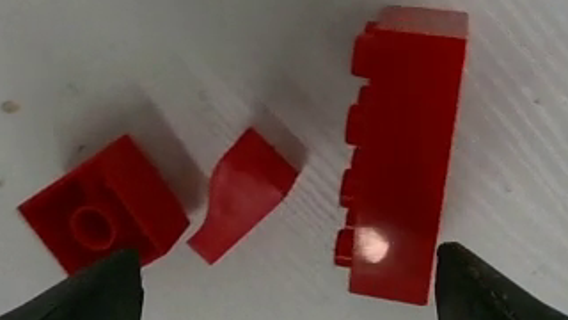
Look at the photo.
Input: If the red plastic brick at (409, 52) were turned to face the red lego at (251, 180), would it be facing to the right or left in the photo?
Output: left
Input: If a divider were set up midway between the red plastic brick at (409, 52) and the red lego at (251, 180), which compartment would the red plastic brick at (409, 52) end up in, from the camera's view: right or left?
Output: right
Input: If a horizontal line sweeps up the photo from its bottom edge, which would it touch first, the red plastic brick at (409, 52) or the red lego at (251, 180)?
Output: the red lego
